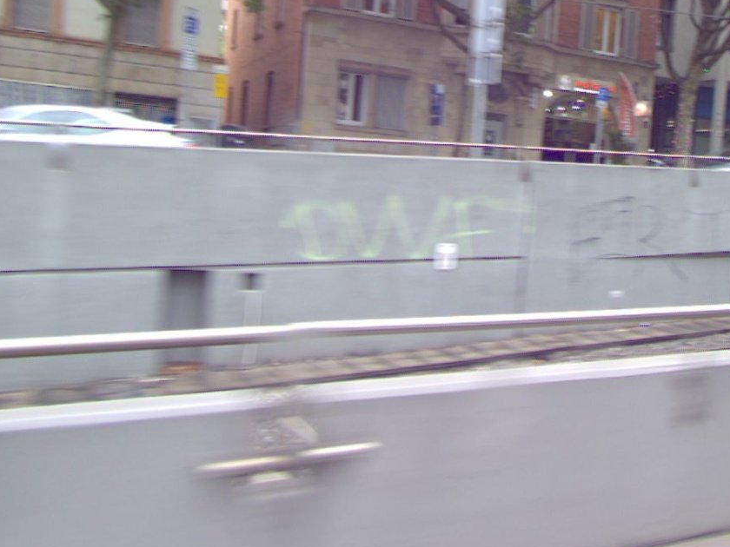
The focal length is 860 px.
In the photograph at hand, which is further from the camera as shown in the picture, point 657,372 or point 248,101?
point 248,101

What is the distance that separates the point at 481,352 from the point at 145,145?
5179mm

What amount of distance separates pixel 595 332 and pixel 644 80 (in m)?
24.7

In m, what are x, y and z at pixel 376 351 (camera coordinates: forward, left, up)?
(11.95, -0.18, -1.02)

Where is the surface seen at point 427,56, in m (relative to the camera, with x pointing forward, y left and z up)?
(31.16, -2.33, 7.73)

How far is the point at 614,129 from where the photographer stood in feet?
94.3

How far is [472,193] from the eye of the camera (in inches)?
495

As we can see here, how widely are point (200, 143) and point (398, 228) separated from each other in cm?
344

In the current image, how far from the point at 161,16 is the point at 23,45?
14.0ft

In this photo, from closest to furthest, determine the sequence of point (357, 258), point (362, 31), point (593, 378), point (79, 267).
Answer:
point (79, 267)
point (593, 378)
point (357, 258)
point (362, 31)

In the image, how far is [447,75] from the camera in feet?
103

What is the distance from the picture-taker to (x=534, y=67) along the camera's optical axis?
105 ft

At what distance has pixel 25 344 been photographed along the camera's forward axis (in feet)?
34.1

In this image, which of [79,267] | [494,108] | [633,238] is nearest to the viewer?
[79,267]

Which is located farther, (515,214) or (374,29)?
(374,29)

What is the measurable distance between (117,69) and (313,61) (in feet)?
21.2

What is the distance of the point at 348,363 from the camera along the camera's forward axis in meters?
11.3

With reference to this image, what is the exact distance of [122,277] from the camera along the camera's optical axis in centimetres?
1073

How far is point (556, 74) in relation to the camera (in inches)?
1301

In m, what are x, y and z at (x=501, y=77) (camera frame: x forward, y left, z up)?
(32.38, -5.30, 7.25)

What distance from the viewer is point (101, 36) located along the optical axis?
27335mm

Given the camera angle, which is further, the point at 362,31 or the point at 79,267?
the point at 362,31

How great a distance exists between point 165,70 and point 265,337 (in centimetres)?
1876
